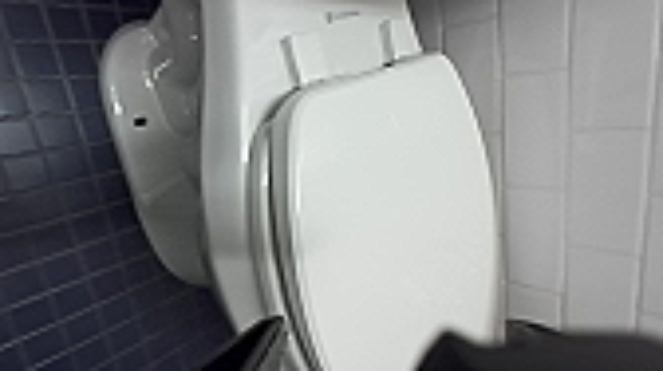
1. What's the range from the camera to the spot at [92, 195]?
572 millimetres
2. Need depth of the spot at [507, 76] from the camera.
507 millimetres
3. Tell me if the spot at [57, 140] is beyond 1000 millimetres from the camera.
no
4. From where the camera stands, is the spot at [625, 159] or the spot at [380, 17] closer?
the spot at [380, 17]
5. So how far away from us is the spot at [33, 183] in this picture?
516 millimetres
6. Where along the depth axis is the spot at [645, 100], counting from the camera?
428 millimetres
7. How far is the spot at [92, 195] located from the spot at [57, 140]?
97 millimetres
